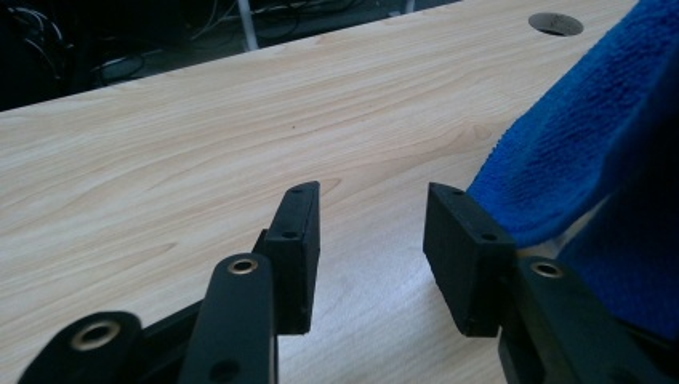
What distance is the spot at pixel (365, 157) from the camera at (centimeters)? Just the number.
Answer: 22.4
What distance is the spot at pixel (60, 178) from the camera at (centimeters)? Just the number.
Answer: 21.8
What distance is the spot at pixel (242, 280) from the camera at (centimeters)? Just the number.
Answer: 6.6
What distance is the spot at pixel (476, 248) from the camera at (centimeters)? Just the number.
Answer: 7.4
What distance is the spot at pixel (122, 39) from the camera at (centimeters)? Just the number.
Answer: 145.7
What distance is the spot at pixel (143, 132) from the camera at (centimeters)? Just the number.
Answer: 24.4
